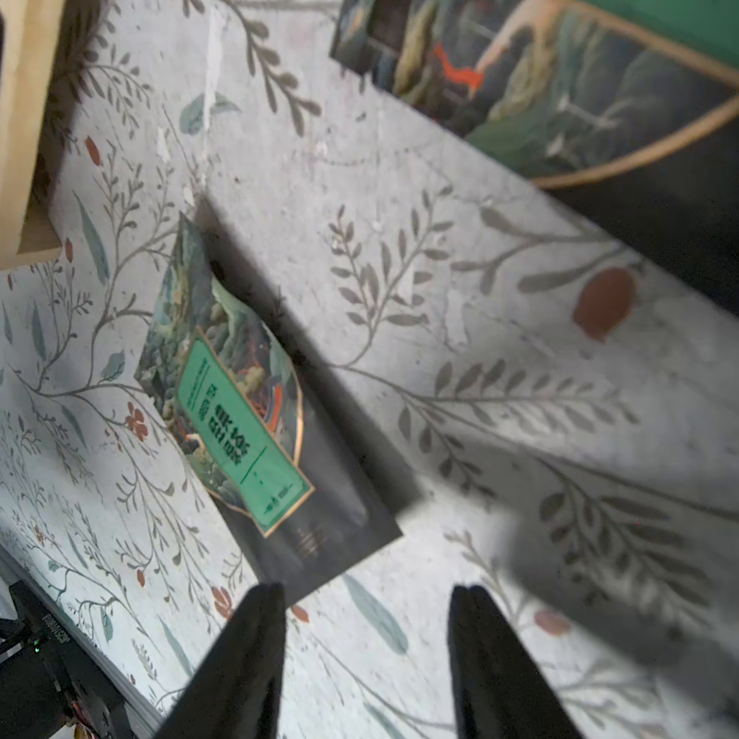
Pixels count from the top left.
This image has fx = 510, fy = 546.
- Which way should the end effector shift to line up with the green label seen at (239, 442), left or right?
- left
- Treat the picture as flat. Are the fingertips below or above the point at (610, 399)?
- below
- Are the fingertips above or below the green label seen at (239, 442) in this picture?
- below
